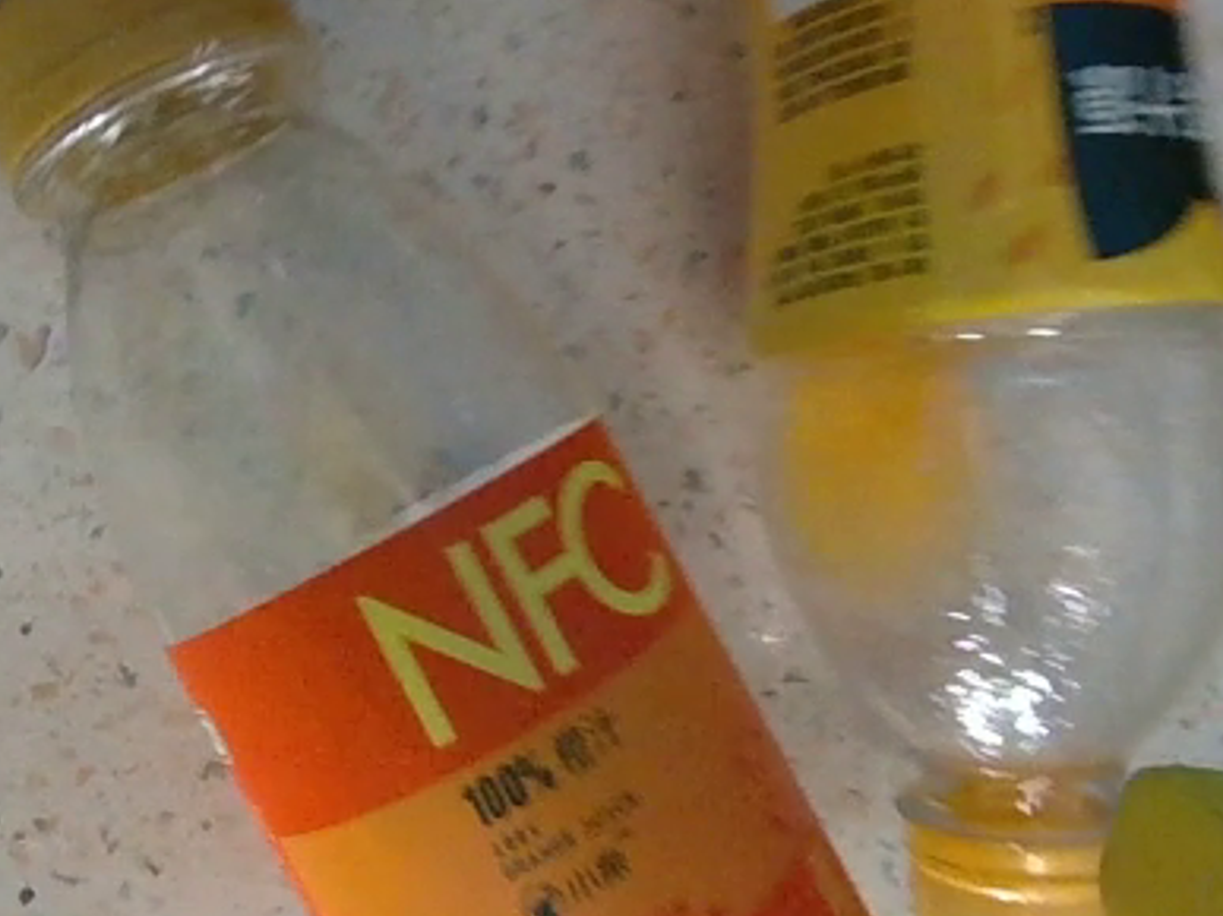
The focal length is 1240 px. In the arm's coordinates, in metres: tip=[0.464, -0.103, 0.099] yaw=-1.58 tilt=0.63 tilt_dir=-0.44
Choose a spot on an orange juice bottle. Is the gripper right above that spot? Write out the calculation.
Orange juice bottle: at (519, 784)
Spot straight below the gripper: (417, 753)
Error right in the image: about 0.009 m
Error up in the image: about -0.003 m
Image right, in the arm's axes = (cos(yaw), sin(yaw)) = (cos(-1.58), sin(-1.58)) = (-0.009, -1.000)
Image up, in the arm's axes = (-sin(yaw), cos(yaw)) = (1.000, -0.009)
Move = error right * image right + error up * image up = 0.009 * (-0.009, -1.000) + (-0.003) * (1.000, -0.009) = (-0.003, -0.009) m
Goal = tip + move = (0.464, -0.103) + (-0.003, -0.009) = (0.461, -0.112) m
Length of the move = sqrt((-0.003)^2 + (-0.009)^2) = 0.009 m
Lined up (within 0.02 m)? 0.009 < 0.02, so yes
